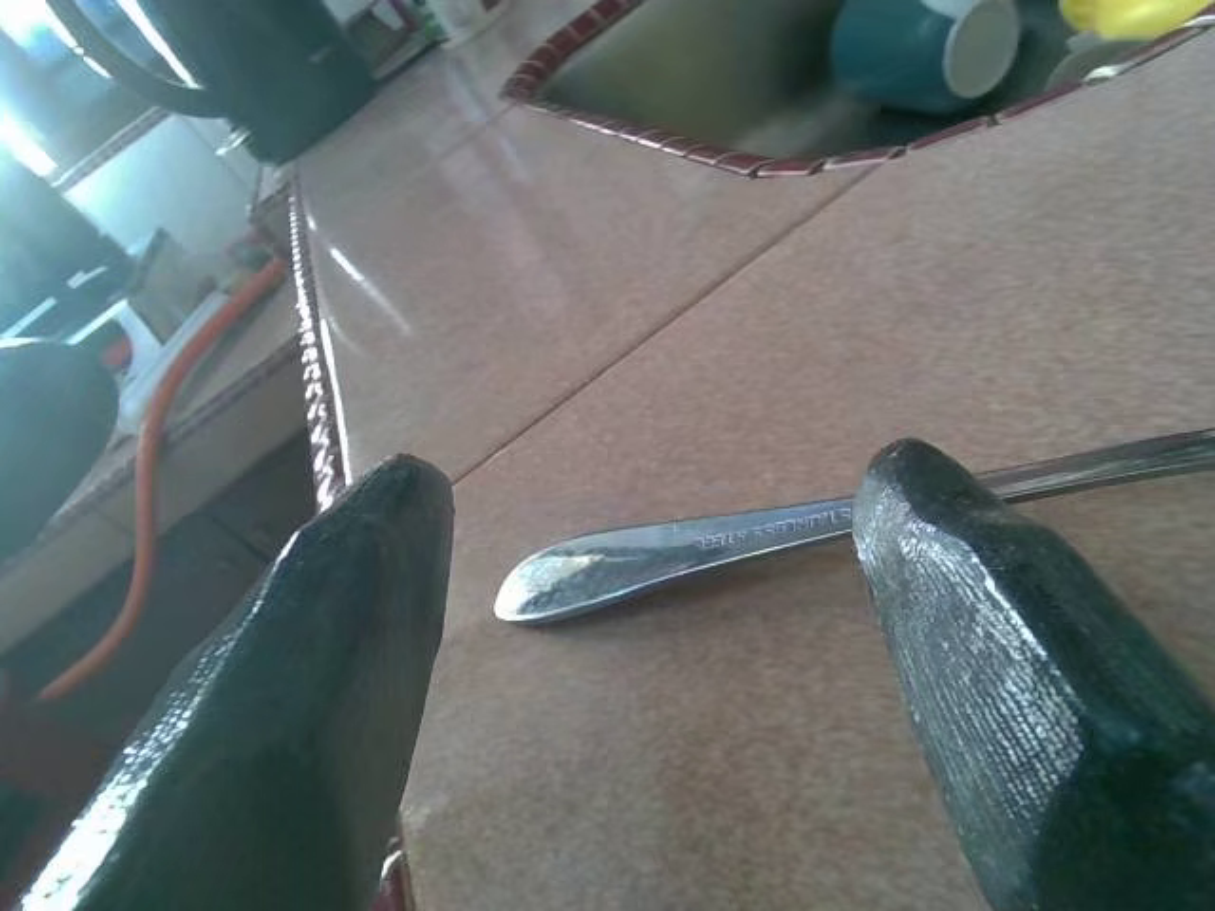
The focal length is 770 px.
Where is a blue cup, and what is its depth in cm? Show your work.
Position in the image: (908, 55)
Opposite edges: (832, 56), (1014, 56)
Span in the image = 1014 − 832 = 182 px
Actual span ≈ 11.1 cm
Depth = focal length × actual span / span in the image = 770 × 11.1 / 182 = 47.0 cm
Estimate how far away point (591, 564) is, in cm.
13.3
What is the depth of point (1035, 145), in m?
0.156
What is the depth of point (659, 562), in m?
0.125
